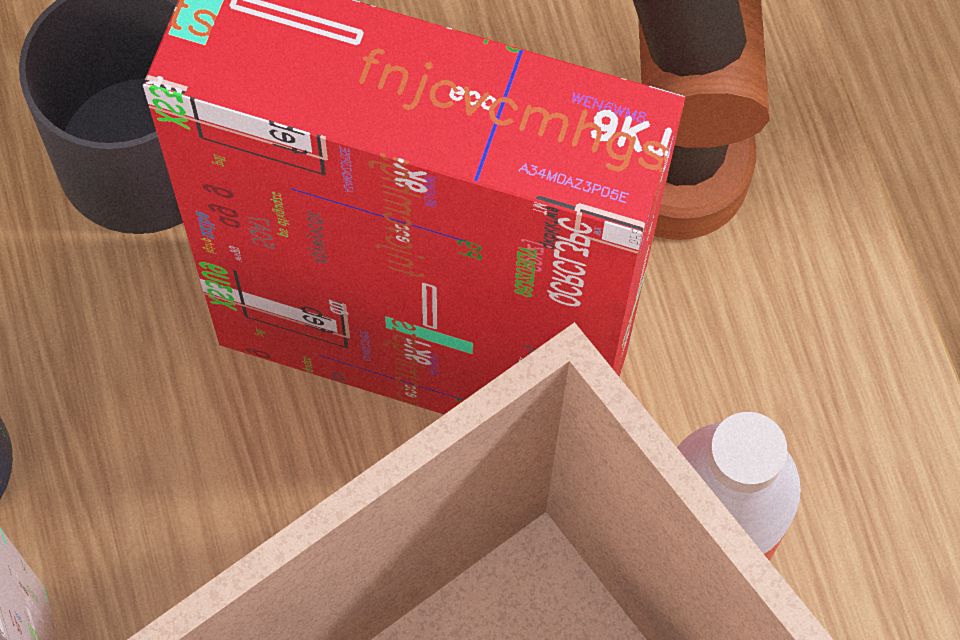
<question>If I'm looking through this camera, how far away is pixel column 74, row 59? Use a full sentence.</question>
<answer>Pixel column 74, row 59 lies at roughly 106.6 cm from the camera.</answer>
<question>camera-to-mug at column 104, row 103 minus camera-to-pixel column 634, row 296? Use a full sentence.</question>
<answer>The front-to-back separation from pixel column 634, row 296 back to the mug at column 104, row 103 is 19.1 cm.</answer>
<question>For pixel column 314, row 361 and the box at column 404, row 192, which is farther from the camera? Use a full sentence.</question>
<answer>Of pixel column 314, row 361 and the box at column 404, row 192, the camera is farther from pixel column 314, row 361.</answer>
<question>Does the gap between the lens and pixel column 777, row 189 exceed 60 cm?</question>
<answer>Yes.</answer>
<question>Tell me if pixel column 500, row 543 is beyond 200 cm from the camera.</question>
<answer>No.</answer>
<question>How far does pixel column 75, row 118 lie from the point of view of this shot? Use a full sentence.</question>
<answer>Pixel column 75, row 118 has a depth from the camera of 110.3 cm.</answer>
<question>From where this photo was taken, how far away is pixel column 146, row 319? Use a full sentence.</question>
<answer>The camera's distance to pixel column 146, row 319 comes out to 107.0 cm.</answer>
